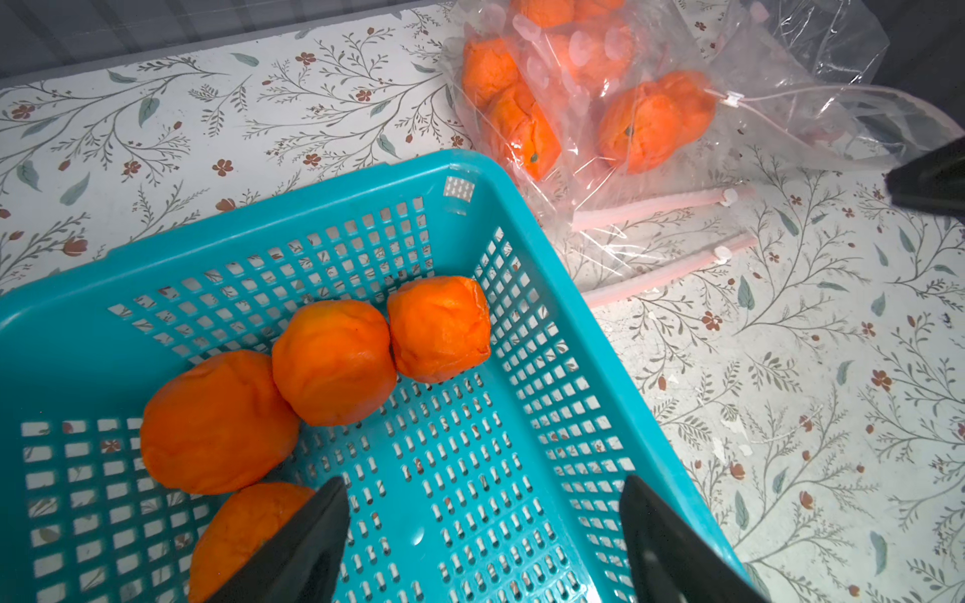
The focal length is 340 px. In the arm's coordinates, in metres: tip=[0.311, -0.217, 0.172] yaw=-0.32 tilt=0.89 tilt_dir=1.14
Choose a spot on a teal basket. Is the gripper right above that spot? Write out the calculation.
Teal basket: at (484, 470)
Where the gripper would land: (454, 473)
Offset right in the image ~ 0.022 m
Offset up in the image ~ 0.002 m
Image right, in the arm's axes = (cos(yaw), sin(yaw)) = (cos(-0.32), sin(-0.32)) = (0.949, -0.315)
Image up, in the arm's axes = (-sin(yaw), cos(yaw)) = (0.315, 0.949)
Move = offset right * image right + offset up * image up = 0.022 * (0.949, -0.315) + 0.002 * (0.315, 0.949) = (0.022, -0.005) m
Goal = tip + move = (0.311, -0.217) + (0.022, -0.005) = (0.333, -0.222) m
Length of the move = sqrt(0.022**2 + (-0.005)**2) = 0.023 m
Lined up (within 0.02 m)? 0.023 >= 0.02, so no
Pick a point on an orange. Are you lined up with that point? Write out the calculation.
Orange: at (219, 428)
Where the gripper would land: (454, 473)
Offset right in the image ~ -0.120 m
Offset up in the image ~ 0.021 m
Image right, in the arm's axes = (cos(yaw), sin(yaw)) = (cos(-0.32), sin(-0.32)) = (0.949, -0.315)
Image up, in the arm's axes = (-sin(yaw), cos(yaw)) = (0.315, 0.949)
Move = offset right * image right + offset up * image up = -0.120 * (0.949, -0.315) + 0.021 * (0.315, 0.949) = (-0.107, 0.058) m
Goal = tip + move = (0.311, -0.217) + (-0.107, 0.058) = (0.204, -0.159) m
Length of the move = sqrt((-0.107)**2 + 0.058**2) = 0.122 m
Lined up (within 0.02 m)? 0.122 >= 0.02, so no
